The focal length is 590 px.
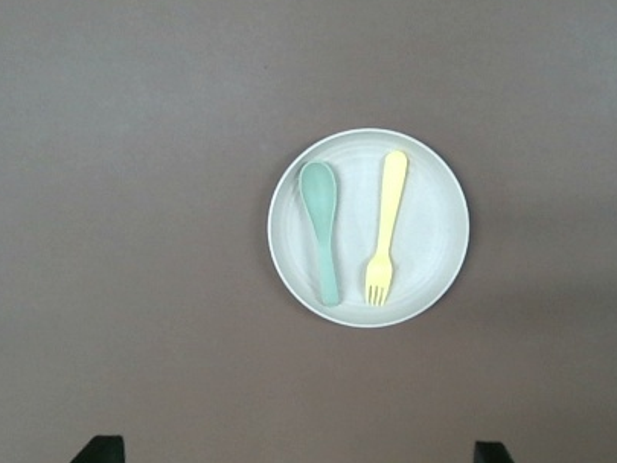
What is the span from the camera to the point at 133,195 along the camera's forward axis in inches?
24.09

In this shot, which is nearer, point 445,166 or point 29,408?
point 445,166

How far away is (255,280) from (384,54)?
262 millimetres

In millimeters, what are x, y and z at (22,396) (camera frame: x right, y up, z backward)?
(-311, -180, -648)

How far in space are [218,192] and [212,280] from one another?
3.62 inches

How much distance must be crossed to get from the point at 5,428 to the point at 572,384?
617 mm

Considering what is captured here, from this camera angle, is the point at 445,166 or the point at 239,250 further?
the point at 239,250

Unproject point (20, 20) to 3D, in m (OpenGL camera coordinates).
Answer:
(-0.281, 0.206, -0.596)

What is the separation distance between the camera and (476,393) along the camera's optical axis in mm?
616

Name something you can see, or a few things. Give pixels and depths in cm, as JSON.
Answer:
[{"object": "plate", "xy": [431, 226], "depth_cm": 59.2}]

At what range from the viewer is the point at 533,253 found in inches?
23.36

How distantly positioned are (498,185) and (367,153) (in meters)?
0.136

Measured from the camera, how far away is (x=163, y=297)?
0.624 meters

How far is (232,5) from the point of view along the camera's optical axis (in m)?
0.581

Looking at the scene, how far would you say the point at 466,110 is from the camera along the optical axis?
580mm

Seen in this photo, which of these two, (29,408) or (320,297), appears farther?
(29,408)

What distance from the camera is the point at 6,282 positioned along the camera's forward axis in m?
0.632

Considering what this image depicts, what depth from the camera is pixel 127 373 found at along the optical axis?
2.091 ft
